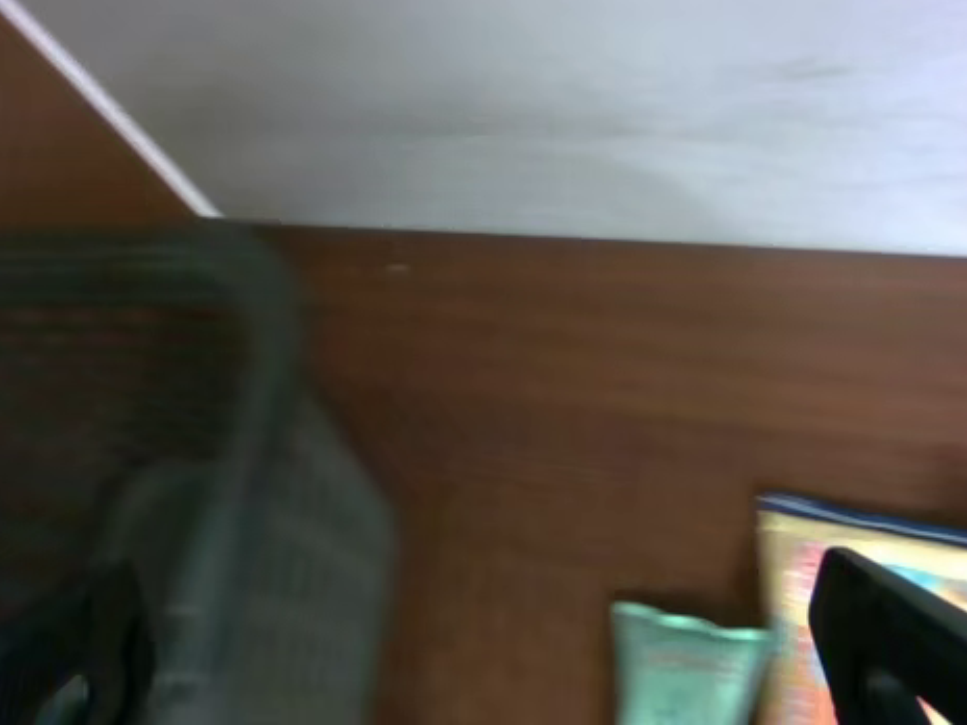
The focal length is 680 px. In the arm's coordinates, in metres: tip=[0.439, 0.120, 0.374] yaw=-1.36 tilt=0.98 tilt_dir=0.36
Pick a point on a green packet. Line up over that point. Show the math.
Green packet: pixel (692, 661)
Where the gripper would land: (606, 695)
Offset right in the image ~ 0.053 m
Offset up in the image ~ 0.016 m
Image right, in the arm's axes = (cos(yaw), sin(yaw)) = (cos(-1.36), sin(-1.36)) = (0.209, -0.978)
Image up, in the arm's axes = (-sin(yaw), cos(yaw)) = (0.978, 0.209)
Move = offset right * image right + offset up * image up = 0.053 * (0.209, -0.978) + 0.016 * (0.978, 0.209) = (0.027, -0.048) m
New position = tip + move = (0.439, 0.120) + (0.027, -0.048) = (0.466, 0.072) m
Length of the move = sqrt(0.027**2 + (-0.048)**2) = 0.055 m
Already lined up (within 0.02 m)? 0.055 >= 0.02, so no
